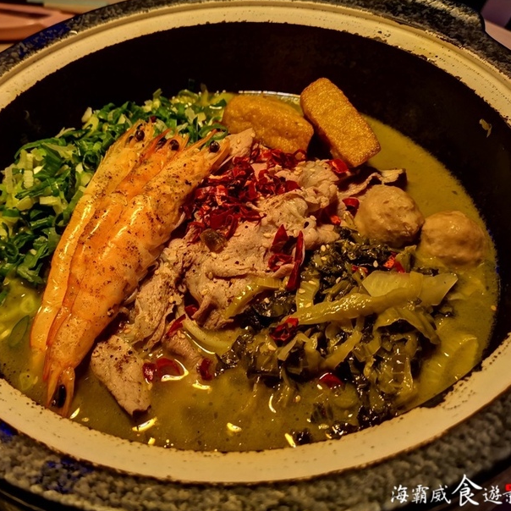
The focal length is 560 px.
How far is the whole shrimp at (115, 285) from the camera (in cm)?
25.4
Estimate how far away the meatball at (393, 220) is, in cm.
28.0
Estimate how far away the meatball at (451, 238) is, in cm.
27.2
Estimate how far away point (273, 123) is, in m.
0.32
